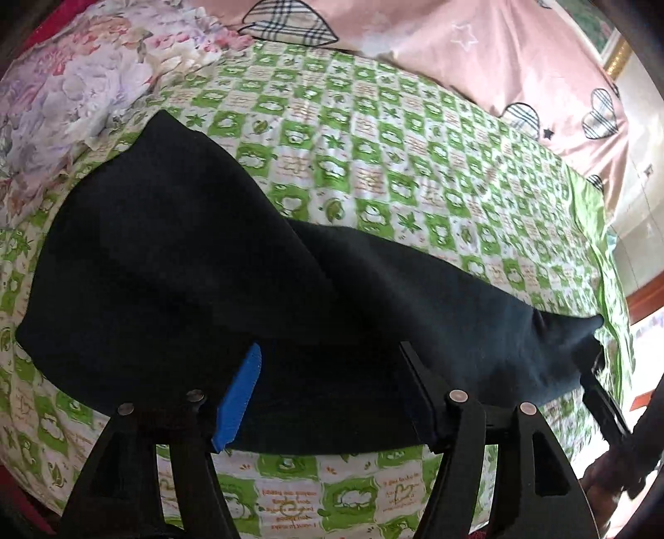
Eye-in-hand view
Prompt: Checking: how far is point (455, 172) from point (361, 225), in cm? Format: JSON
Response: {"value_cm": 21.5}

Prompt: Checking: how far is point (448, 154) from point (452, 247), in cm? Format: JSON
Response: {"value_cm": 18.4}

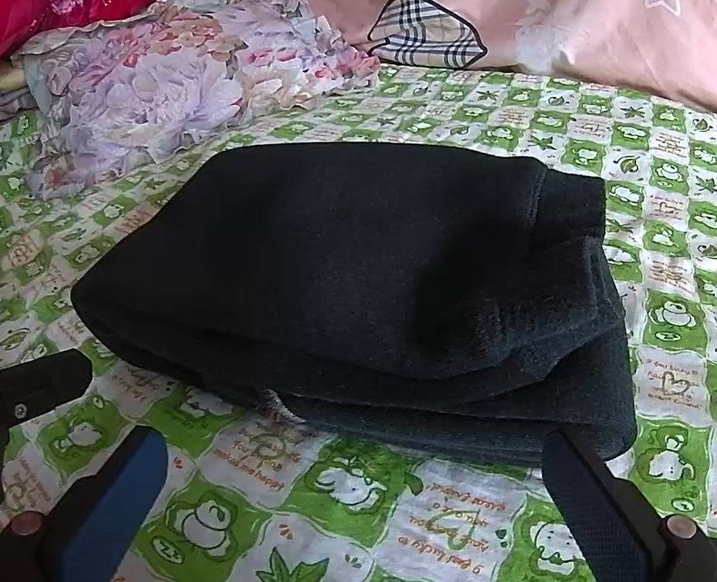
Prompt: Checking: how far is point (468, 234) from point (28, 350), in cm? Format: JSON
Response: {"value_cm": 25.4}

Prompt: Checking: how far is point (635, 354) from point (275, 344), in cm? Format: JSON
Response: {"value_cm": 17.0}

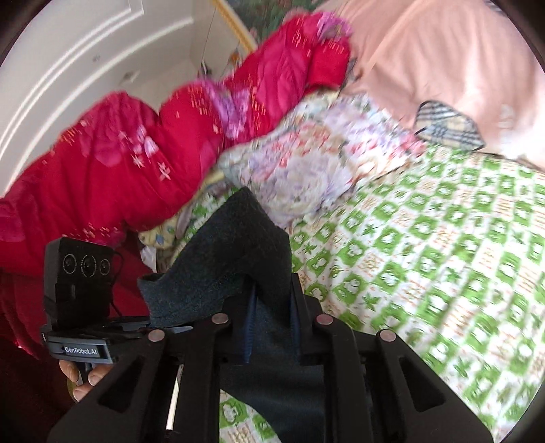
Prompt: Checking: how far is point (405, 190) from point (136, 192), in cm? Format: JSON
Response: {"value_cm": 49.1}

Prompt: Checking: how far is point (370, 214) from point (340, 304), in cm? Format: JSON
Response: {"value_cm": 16.5}

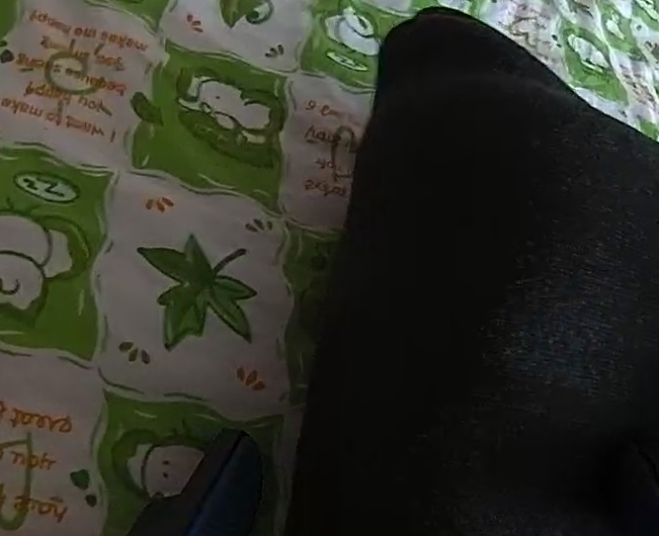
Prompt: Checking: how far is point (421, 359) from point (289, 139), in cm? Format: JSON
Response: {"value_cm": 8.7}

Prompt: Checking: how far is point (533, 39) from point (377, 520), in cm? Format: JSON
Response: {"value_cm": 22.8}

